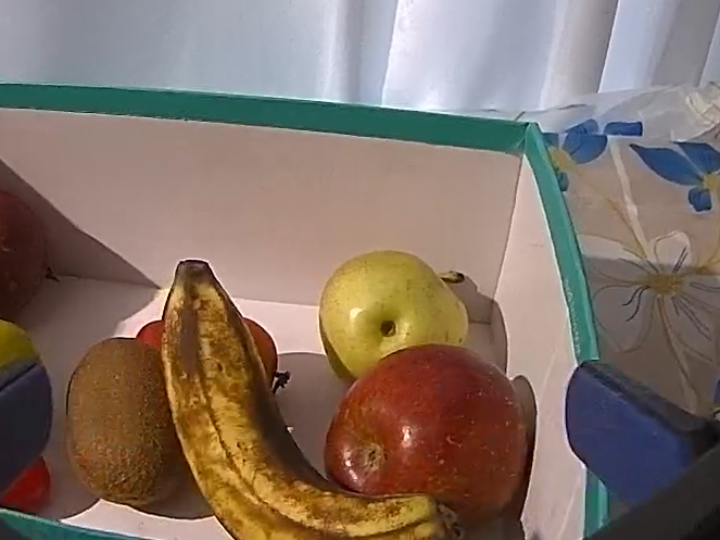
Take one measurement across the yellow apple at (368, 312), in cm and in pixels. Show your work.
Actual span ≈ 5.3 cm
Endpoints: (321, 328), (449, 287)
Span in pixels = √((449 − 321)² + (328 − 287)²) = 134 px
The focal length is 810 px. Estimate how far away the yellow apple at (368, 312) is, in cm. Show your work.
Distance = focal length × actual span / span in pixels = 810 × 5.3 / 134 = 32.0 cm
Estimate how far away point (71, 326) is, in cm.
36.8
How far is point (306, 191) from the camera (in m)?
0.35
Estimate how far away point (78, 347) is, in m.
0.35
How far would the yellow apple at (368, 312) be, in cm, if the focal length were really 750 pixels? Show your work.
Distance = focal length × actual span / span in pixels = 750 × 5.3 / 134 = 29.7 cm
